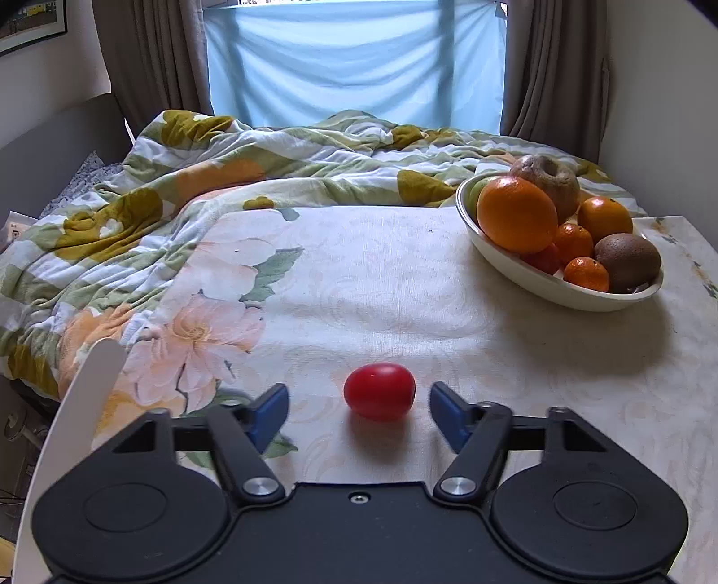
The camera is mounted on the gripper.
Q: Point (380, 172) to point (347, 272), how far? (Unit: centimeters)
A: 53.2
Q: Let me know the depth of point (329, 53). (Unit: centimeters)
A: 109.0
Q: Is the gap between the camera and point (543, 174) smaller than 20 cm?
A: no
